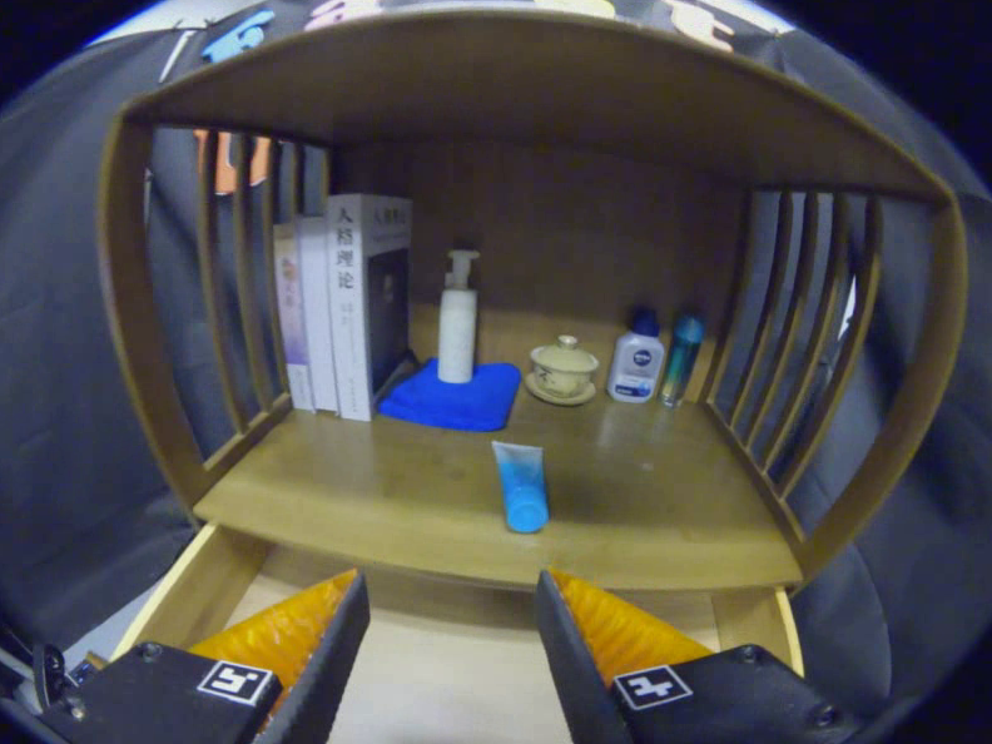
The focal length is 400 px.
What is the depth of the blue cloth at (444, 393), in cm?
45.3
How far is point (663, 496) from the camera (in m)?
0.33
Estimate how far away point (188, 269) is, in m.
0.77
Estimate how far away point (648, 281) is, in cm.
44.2
